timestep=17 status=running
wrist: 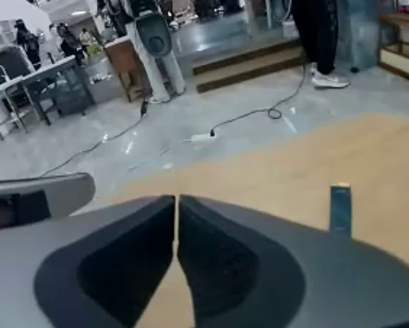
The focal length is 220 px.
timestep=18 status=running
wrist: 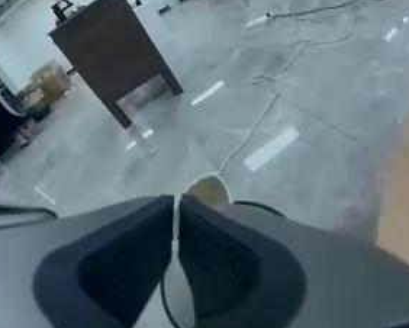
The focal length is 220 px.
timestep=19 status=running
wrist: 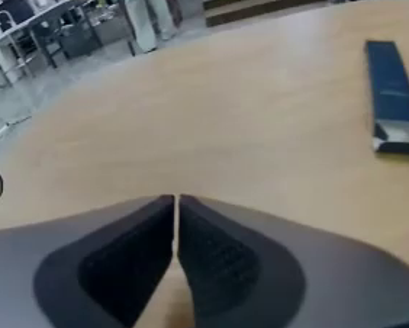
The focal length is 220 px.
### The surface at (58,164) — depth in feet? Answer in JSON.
{"answer_ft": 0.9}

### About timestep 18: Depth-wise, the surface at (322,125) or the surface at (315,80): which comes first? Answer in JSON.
{"answer": "surface at (322,125)"}

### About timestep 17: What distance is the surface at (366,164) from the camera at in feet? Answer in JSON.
{"answer_ft": 1.6}

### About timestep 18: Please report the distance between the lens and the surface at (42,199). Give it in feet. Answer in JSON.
{"answer_ft": 4.2}

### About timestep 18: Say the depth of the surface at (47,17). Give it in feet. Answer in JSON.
{"answer_ft": 11.8}

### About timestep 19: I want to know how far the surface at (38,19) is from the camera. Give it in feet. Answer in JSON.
{"answer_ft": 6.0}

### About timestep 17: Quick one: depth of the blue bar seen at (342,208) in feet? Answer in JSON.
{"answer_ft": 1.4}

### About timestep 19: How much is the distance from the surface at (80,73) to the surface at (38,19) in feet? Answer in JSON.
{"answer_ft": 3.6}

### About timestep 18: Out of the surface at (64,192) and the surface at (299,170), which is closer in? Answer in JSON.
{"answer": "surface at (299,170)"}

